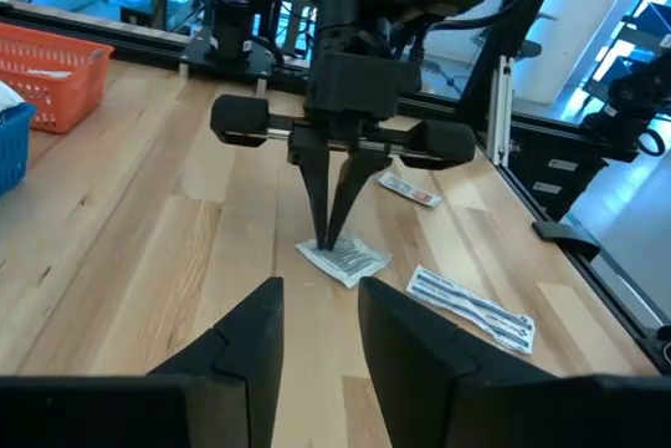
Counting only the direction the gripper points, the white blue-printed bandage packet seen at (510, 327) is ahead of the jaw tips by 15.2 centimetres.
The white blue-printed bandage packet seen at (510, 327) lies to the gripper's right.
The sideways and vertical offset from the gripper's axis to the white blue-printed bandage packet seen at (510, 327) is 15.1 centimetres right and 11.2 centimetres down.
